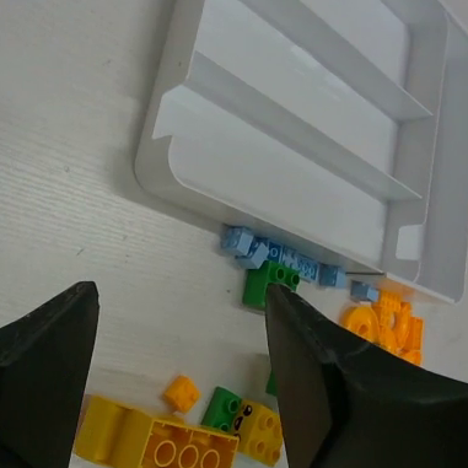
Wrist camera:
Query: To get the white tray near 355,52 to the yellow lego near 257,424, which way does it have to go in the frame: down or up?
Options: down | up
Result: down
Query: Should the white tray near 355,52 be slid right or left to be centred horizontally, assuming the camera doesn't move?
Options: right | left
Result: left
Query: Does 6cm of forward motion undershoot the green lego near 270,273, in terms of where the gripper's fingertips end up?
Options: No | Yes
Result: Yes
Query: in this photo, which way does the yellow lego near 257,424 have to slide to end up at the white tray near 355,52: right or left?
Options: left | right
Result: right
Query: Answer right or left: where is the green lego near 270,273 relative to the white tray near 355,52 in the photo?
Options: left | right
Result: left
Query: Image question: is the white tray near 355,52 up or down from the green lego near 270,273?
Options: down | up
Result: up
